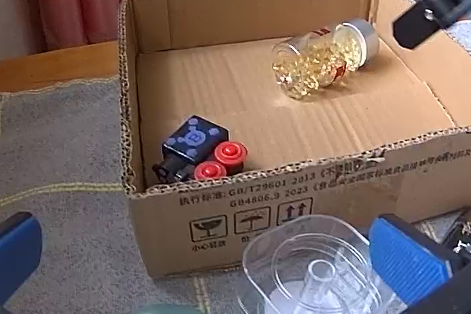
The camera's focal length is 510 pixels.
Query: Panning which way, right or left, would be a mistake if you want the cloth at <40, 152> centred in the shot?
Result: Right
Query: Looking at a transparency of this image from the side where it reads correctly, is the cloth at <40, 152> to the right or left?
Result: Left
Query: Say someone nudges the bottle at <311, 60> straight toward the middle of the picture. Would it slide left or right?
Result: Left
